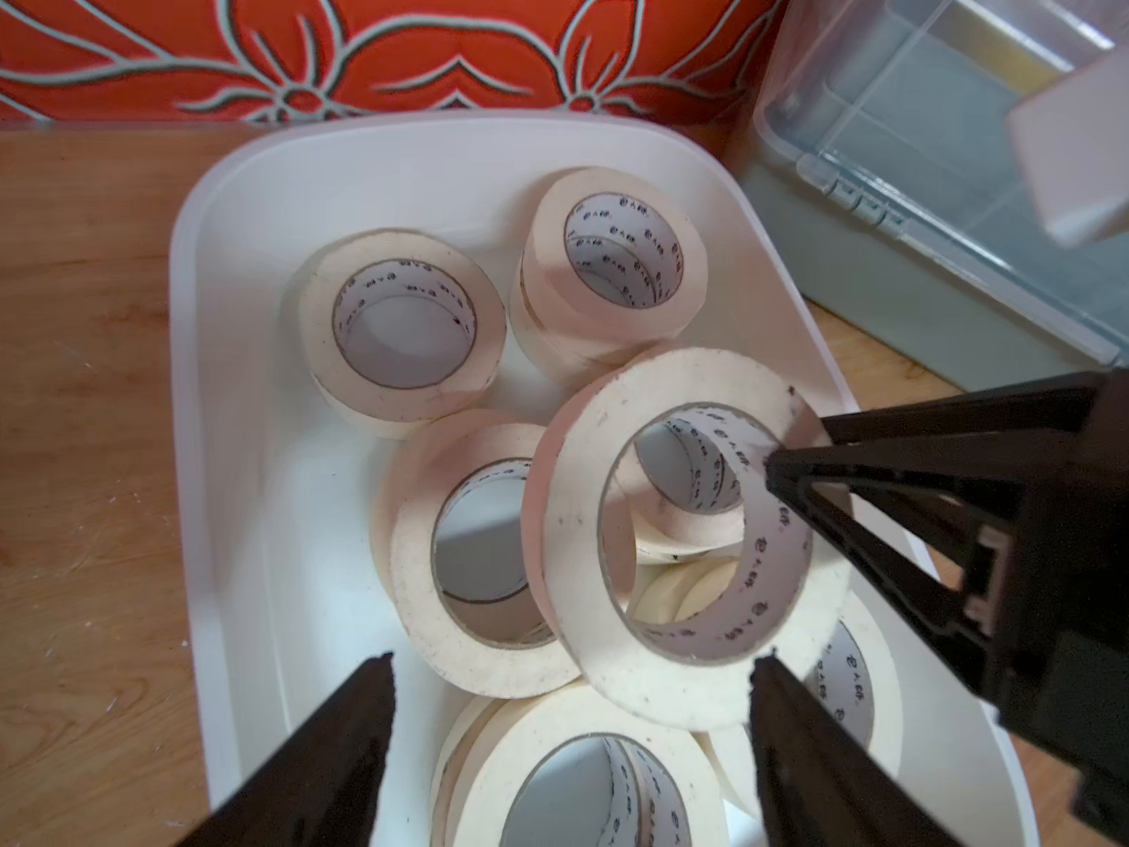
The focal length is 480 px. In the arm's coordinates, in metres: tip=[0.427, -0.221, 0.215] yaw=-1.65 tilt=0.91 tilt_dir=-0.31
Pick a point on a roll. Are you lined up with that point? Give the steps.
Roll: pixel (382, 266)
Spot straight below the gripper: (488, 653)
Offset right in the picture ≈ -0.072 m
Offset up in the picture ≈ 0.198 m
Picture right, in the arm's axes = (cos(yaw), sin(yaw)) = (cos(-1.65), sin(-1.65)) = (-0.079, -0.997)
Picture up, in the arm's axes = (-sin(yaw), cos(yaw)) = (0.997, -0.079)
Move = offset right * picture right + offset up * picture up = -0.072 * (-0.079, -0.997) + 0.198 * (0.997, -0.079) = (0.203, 0.056) m
New position = tip + move = (0.427, -0.221) + (0.203, 0.056) = (0.630, -0.165) m
Distance to move = sqrt(0.203^2 + 0.056^2) = 0.211 m
Lined up (within 0.02 m)? 0.211 >= 0.02, so no
